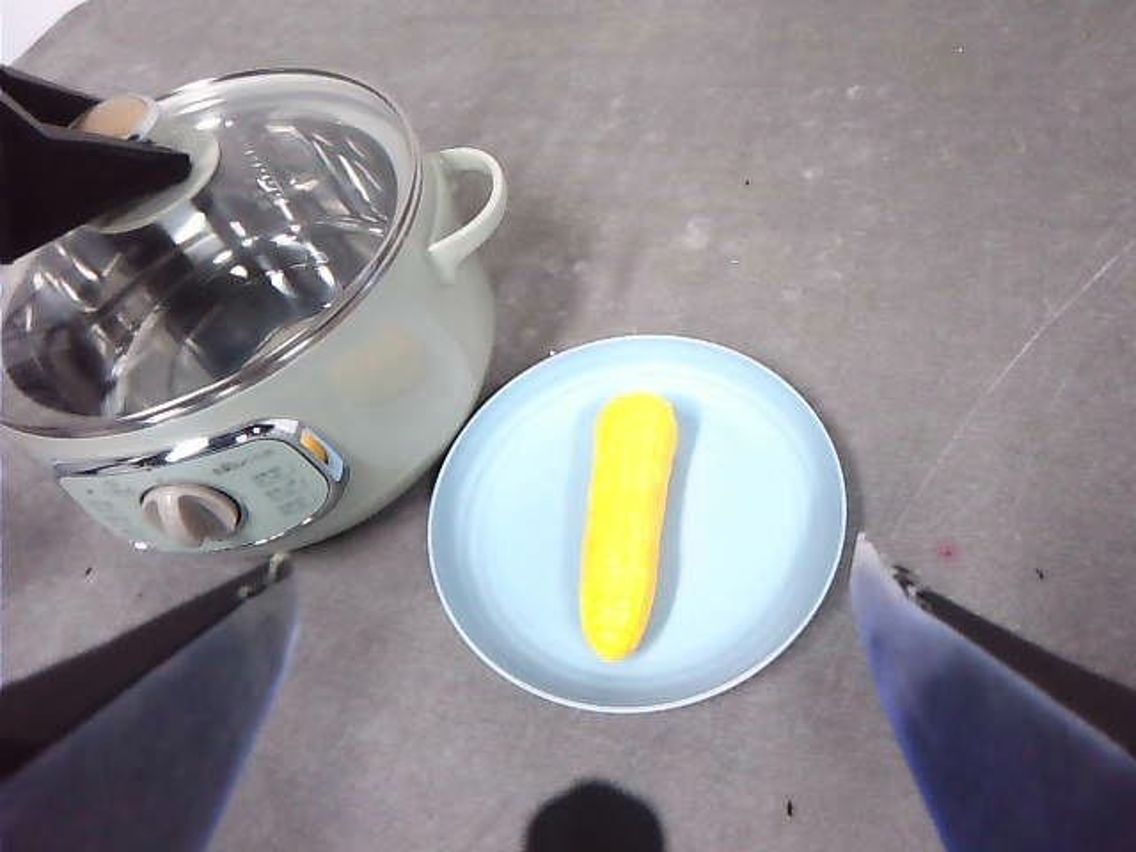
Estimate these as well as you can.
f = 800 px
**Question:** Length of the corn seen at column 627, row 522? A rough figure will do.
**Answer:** Approximately 133 mm.

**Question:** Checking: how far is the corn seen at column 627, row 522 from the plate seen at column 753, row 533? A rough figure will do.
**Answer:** Approximately 67 mm.

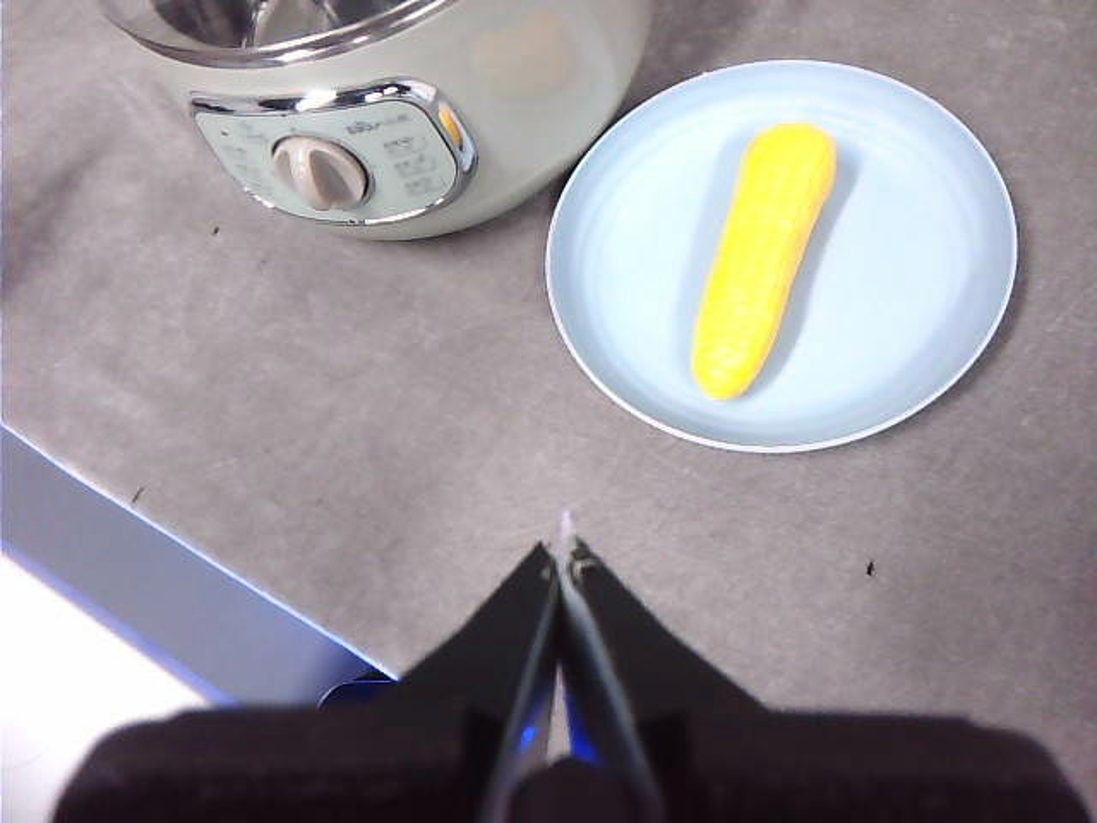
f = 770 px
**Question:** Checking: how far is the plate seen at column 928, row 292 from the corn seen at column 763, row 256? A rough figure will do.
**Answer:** Approximately 79 mm.

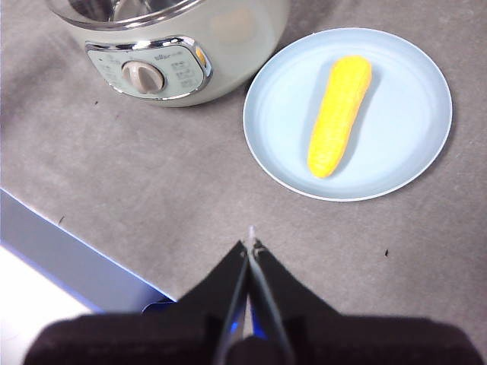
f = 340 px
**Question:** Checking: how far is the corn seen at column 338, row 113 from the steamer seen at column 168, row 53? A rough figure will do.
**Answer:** Approximately 168 mm.

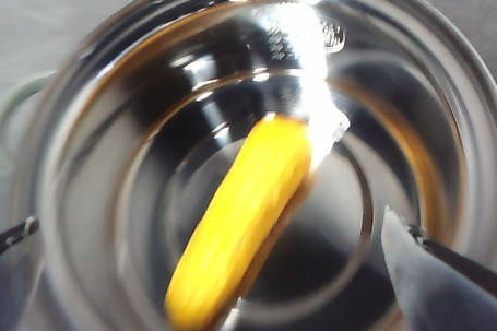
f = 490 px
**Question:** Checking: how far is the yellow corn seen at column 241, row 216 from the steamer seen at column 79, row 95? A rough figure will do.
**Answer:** Approximately 120 mm.

